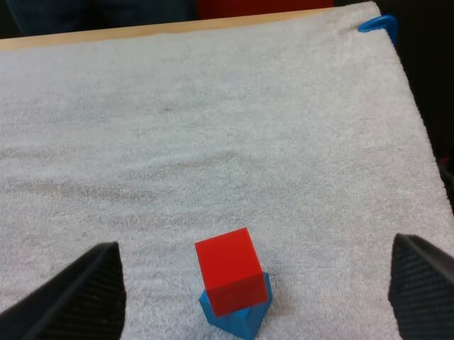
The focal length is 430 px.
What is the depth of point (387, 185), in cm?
40.6
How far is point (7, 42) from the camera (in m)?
0.69
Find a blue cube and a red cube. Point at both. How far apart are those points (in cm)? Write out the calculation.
Blue cube: at (242, 322), depth ≈ 30.3 cm
Red cube: at (232, 274), depth ≈ 28.1 cm
Offset across the image ≈ 3.9 cm
Depth offset = 30.3 - 28.1 = 2.2 cm
Distance = sqrt(offset across the image^2 + depth offset^2) = sqrt(3.9^2 + 2.2^2) = 4.5 cm
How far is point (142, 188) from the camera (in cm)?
44.4
